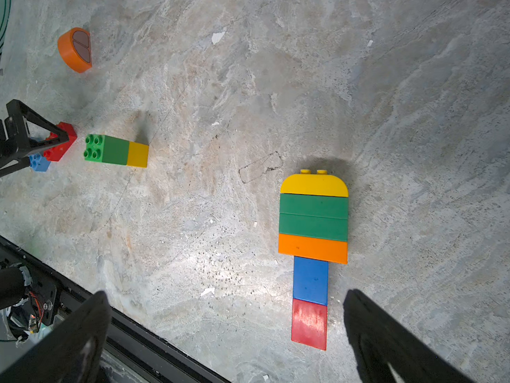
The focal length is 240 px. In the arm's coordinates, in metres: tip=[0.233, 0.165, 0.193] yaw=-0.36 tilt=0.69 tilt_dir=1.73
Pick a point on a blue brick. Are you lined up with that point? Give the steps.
Blue brick: at (310, 270)
Where the gripper would land if lowered straight down: (282, 242)
Error right in the image ≈ 0.026 m
Error up in the image ≈ -0.023 m
Image right, in the arm's axes = (cos(yaw), sin(yaw)) = (cos(-0.36), sin(-0.36)) = (0.936, -0.352)
Image up, in the arm's axes = (-sin(yaw), cos(yaw)) = (0.352, 0.936)
Move = error right · image right + error up · image up = 0.026 · (0.936, -0.352) + (-0.023) · (0.352, 0.936) = (0.016, -0.031) m
Goal = tip + move = (0.233, 0.165) + (0.016, -0.031) = (0.249, 0.134) m
Length of the move = √(0.016² + (-0.031)²) = 0.035 m
Lined up (within 0.02 m)? 0.035 ≥ 0.02, so no
